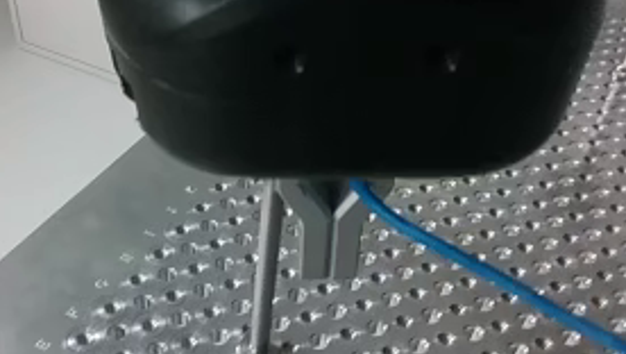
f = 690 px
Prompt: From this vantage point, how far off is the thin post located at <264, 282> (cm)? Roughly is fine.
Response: about 26 centimetres

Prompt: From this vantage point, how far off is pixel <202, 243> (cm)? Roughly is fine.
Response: about 35 centimetres

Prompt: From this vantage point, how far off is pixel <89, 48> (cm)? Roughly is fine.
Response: about 164 centimetres

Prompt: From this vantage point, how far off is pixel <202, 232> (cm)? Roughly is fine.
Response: about 35 centimetres

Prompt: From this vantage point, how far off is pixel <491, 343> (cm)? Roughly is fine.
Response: about 32 centimetres

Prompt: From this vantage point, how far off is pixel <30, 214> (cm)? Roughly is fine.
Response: about 132 centimetres

